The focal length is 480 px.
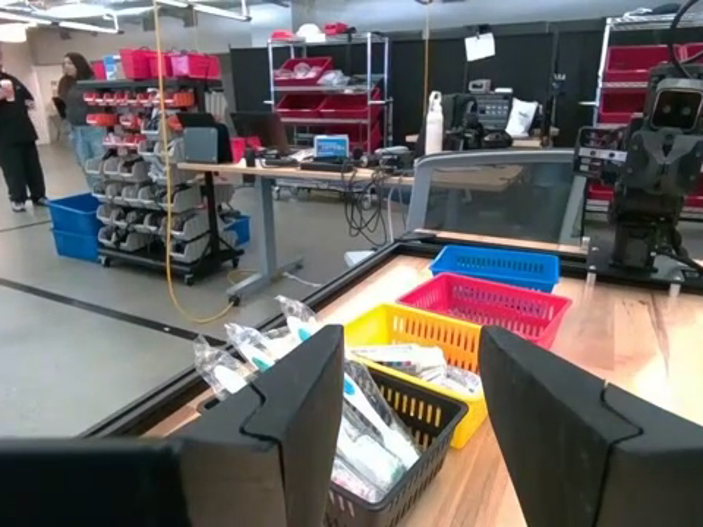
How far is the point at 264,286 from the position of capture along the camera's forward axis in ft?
10.091

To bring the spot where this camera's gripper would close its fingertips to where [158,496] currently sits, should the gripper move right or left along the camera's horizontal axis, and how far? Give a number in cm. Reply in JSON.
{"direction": "left", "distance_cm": 2.9}

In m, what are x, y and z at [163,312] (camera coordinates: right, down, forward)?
(-1.042, 0.273, 2.670)

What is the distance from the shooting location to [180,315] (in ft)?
8.611

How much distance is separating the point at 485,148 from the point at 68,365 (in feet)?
7.417

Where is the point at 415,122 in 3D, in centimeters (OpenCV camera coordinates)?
(69.1, -152.3, 510.1)

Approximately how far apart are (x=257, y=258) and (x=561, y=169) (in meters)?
2.691

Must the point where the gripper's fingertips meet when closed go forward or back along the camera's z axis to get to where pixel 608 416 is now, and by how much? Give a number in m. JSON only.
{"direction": "back", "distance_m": 0.047}

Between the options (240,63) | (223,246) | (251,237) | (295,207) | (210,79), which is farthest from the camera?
(240,63)

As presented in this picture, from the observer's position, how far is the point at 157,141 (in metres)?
2.904

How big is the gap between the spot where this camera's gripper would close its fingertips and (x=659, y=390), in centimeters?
42.2

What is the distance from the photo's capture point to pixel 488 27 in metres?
4.570

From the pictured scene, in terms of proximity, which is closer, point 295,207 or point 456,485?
point 456,485

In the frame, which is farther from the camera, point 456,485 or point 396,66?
point 396,66

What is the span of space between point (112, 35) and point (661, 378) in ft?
20.167

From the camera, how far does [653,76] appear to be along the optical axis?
539 mm

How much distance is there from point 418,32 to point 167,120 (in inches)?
122.94

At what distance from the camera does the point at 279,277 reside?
319.8 centimetres

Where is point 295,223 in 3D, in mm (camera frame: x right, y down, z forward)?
(-517, -372, 4428)

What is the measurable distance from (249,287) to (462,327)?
264.9cm

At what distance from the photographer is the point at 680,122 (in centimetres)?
50.2

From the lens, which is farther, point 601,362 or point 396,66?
point 396,66

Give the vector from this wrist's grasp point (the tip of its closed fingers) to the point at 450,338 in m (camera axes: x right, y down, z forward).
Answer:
(0.078, 0.051, 0.333)

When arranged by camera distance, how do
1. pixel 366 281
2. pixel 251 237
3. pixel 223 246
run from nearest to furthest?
1. pixel 366 281
2. pixel 223 246
3. pixel 251 237

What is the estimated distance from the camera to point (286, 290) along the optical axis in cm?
295.5

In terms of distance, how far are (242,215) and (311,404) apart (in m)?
3.652

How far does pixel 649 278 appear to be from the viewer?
642 millimetres
